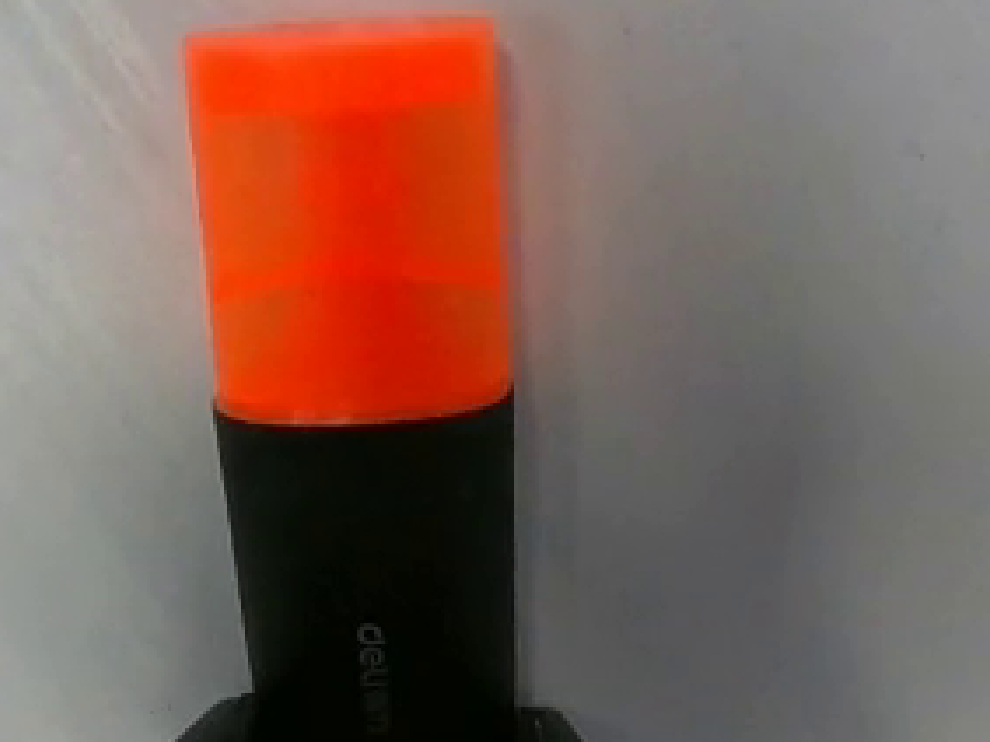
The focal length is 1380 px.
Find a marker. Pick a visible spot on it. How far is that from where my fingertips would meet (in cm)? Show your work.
Where the fingertips would meet: at (386, 737), depth ~ 14.9 cm
Marker: at (344, 141), depth ~ 11.2 cm
Ahead = object depth - fingertip depth = 11.2 - 14.9 = -3.7 cm
Right of the fingertips ~ -0.2 cm
Down from the fingertips ~ -5.3 cm
Distance = sqrt(ahead**2 + right**2 + down**2) = sqrt((-3.7)**2 + (-0.2)**2 + (-5.3)**2) = 6.5 cm
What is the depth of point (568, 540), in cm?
14.1
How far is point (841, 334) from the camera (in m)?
0.132
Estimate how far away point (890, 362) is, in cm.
13.3
